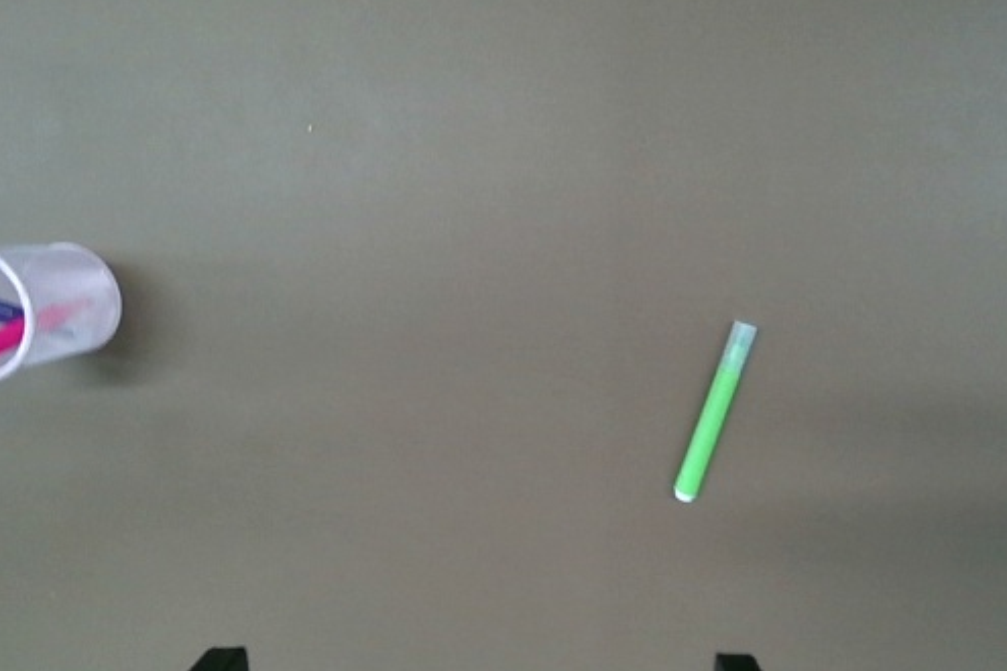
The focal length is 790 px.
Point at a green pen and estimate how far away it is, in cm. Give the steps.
Position in the image: (688, 482)
Edges: (682, 501), (745, 325)
Apparent span = √((745 - 682)² + (501 - 325)²) = 187 px
Physical span ≈ 13.2 cm
Depth = focal length · physical span / apparent span = 790 · 13.2 / 187 = 55.8 cm
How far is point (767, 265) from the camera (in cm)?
52.7
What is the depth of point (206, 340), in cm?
58.7
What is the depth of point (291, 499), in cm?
60.6
